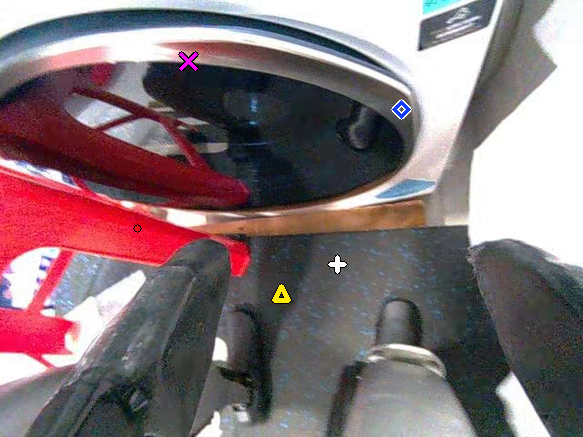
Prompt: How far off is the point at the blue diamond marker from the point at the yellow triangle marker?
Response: Approximately 43.7 centimeters.

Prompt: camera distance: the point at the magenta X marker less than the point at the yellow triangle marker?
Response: yes

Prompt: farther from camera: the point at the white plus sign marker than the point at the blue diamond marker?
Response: yes

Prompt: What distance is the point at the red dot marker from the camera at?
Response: It's 46.9 centimeters away.

